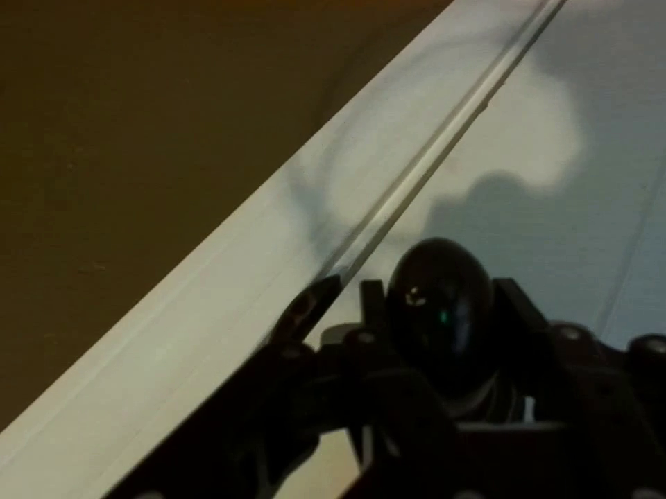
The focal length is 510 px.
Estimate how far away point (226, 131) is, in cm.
31.4
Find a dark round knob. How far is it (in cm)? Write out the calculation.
Location: (441, 288)
Edge pixels: (435, 238), (445, 397)
Span in pixels = sqrt((445 - 435)^2 + (397 - 238)^2) = 159 px
True span ≈ 5.0 cm
Distance from the camera = focal length * true span / span in pixels = 510 * 5.0 / 159 = 16.0 cm
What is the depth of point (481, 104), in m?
0.297
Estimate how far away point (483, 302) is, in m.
0.151
